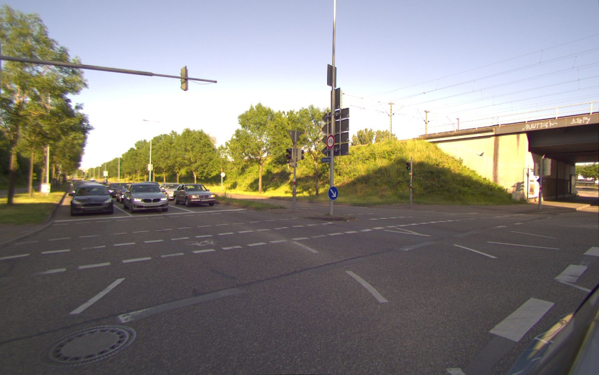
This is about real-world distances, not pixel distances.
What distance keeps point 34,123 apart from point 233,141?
19803 millimetres

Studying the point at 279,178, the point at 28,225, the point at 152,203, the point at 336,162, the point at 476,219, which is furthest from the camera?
the point at 279,178

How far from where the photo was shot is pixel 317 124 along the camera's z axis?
97.4 ft

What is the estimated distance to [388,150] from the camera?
35120 mm

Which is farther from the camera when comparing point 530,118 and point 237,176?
point 237,176

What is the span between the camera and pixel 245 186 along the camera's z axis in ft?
173

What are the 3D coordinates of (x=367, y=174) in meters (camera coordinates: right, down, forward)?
(7.39, -0.98, 32.03)

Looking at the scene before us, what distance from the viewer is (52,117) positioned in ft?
55.2

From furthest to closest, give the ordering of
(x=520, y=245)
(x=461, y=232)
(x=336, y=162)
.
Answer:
1. (x=336, y=162)
2. (x=461, y=232)
3. (x=520, y=245)

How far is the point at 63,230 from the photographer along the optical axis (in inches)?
400

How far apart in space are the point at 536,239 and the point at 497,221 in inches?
198

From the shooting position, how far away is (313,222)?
38.3 feet

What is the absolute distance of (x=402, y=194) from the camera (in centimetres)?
2641

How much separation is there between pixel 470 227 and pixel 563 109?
2236cm

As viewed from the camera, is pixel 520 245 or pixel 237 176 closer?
pixel 520 245

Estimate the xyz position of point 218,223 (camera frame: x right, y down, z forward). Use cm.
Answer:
(-287, 142, 1151)

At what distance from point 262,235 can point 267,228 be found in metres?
1.10

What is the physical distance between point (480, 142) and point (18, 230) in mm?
34960

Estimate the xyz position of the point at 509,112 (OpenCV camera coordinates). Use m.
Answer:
(19.79, -6.34, 28.63)

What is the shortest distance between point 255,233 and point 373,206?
46.1 feet

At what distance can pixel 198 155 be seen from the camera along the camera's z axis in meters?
52.9

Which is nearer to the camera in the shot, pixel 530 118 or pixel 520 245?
pixel 520 245

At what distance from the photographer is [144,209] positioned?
17607mm
